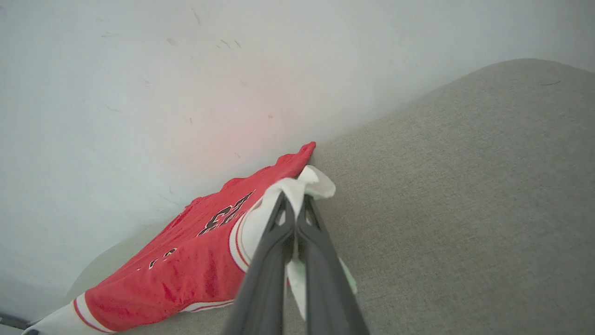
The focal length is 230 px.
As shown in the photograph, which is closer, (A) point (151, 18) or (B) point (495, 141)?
(B) point (495, 141)

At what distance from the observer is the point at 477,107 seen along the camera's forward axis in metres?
0.302

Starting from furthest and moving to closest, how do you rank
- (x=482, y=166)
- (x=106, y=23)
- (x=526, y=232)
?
1. (x=106, y=23)
2. (x=482, y=166)
3. (x=526, y=232)

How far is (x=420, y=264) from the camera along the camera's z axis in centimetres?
20.0

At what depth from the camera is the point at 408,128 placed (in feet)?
1.100

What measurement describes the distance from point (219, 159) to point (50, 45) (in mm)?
366

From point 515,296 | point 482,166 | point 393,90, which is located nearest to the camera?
point 515,296

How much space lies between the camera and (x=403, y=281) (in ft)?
0.645

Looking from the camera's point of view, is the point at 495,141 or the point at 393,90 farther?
the point at 393,90

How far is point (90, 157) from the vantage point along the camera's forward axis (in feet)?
1.778

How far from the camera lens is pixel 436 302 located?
177mm

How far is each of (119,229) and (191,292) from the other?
674 millimetres

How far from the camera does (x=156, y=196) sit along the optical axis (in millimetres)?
638

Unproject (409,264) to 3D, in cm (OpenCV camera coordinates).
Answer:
(10.3, 8.8, 20.4)

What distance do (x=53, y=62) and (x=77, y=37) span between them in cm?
7.8

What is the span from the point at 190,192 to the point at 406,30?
628 millimetres

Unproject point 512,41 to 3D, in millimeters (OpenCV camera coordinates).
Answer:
(424, -243, 426)

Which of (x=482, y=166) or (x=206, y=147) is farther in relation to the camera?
(x=206, y=147)

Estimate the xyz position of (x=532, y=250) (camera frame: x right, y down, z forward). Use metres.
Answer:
(0.185, 0.065, 0.169)

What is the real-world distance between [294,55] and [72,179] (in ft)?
2.113

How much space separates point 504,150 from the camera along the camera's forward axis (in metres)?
0.238

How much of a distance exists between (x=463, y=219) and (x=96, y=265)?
75.6cm

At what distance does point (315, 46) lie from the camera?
1.377ft
